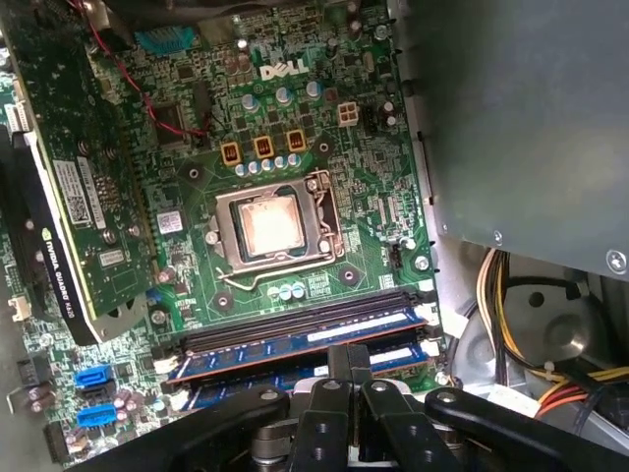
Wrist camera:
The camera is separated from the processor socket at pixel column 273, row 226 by 0.218 m.
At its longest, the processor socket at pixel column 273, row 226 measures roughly 0.073 m.
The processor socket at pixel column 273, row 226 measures 0.051 m across.
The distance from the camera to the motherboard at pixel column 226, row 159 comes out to 0.213 m.
